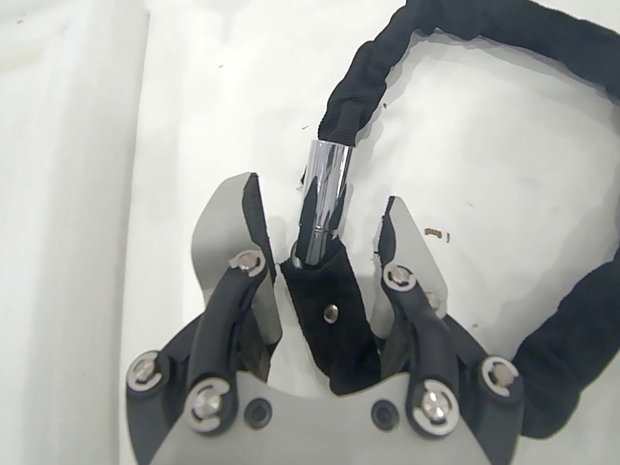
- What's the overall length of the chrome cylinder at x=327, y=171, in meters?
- ~0.050 m
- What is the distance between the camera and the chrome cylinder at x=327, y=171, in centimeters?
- ~11.5 cm
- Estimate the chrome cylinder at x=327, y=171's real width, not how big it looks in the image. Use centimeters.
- ~1.6 cm
